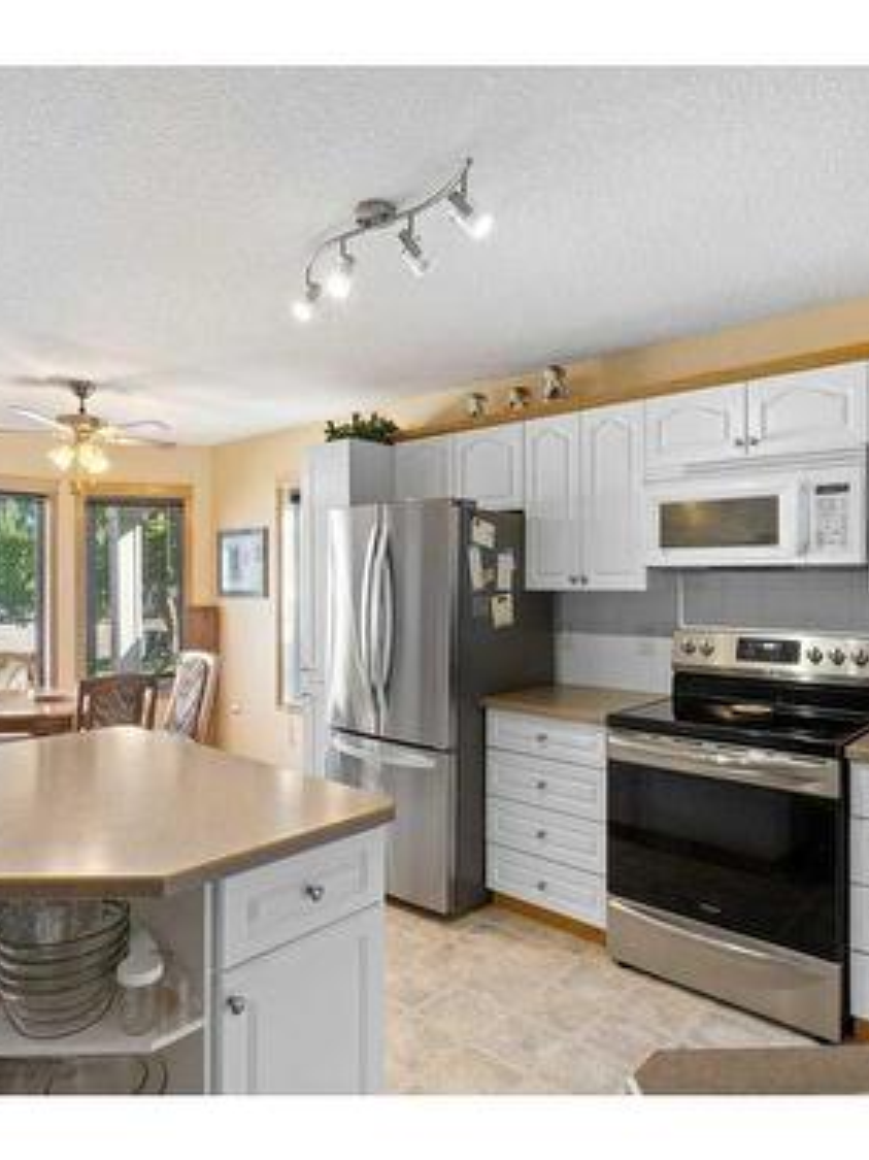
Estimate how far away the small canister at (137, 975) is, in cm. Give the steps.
Edges: (146, 928), (131, 1035)
True size ≈ 18.8 cm
Apparent size = √((146 - 131)² + (1035 - 928)²) = 108 px
Focal length ≈ 790 px
Depth = focal length × true size / apparent size = 790 × 18.8 / 108 = 137.5 cm
